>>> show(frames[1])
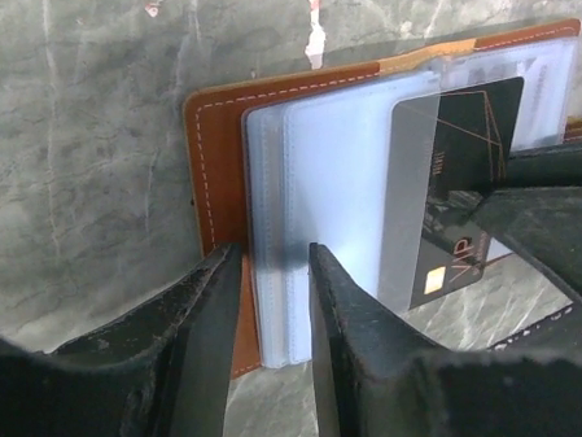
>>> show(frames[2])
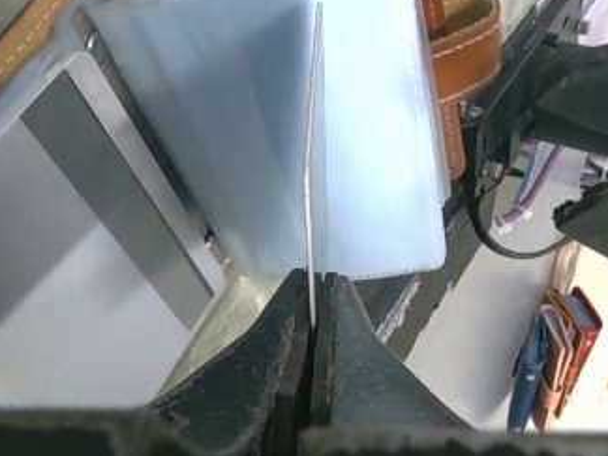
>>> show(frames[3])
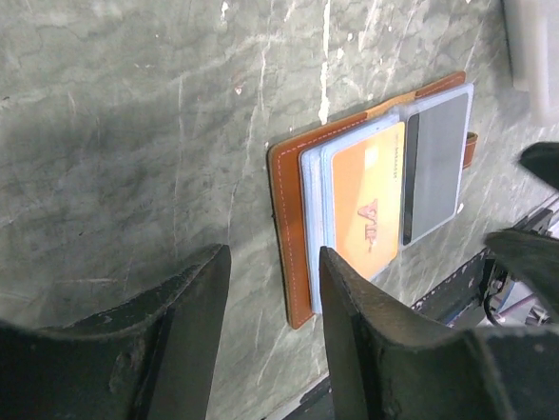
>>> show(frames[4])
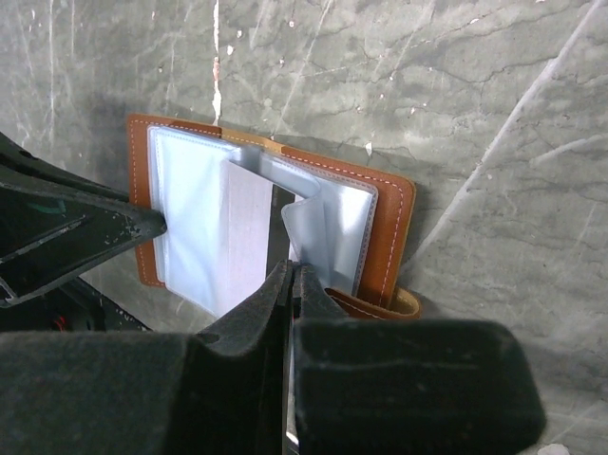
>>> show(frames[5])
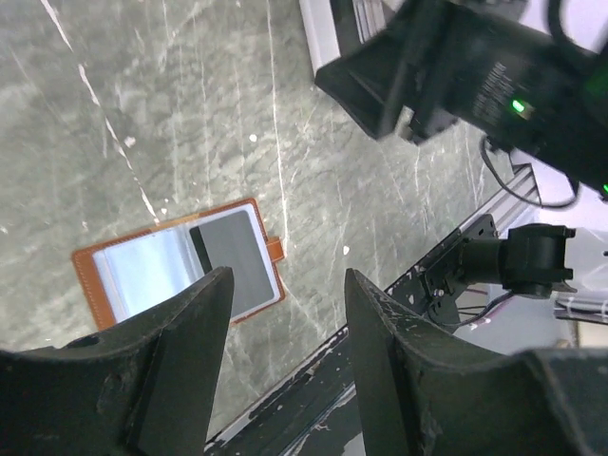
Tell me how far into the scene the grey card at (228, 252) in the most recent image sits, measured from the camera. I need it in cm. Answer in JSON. {"result_cm": 32.4}
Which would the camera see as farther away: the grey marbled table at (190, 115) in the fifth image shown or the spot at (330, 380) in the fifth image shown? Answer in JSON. {"result": "spot at (330, 380) in the fifth image shown"}
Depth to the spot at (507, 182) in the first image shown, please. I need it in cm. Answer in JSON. {"result_cm": 18.5}
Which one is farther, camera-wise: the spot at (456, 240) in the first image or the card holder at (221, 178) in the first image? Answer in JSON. {"result": "spot at (456, 240) in the first image"}
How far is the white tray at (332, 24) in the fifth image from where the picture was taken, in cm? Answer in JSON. {"result_cm": 41.1}
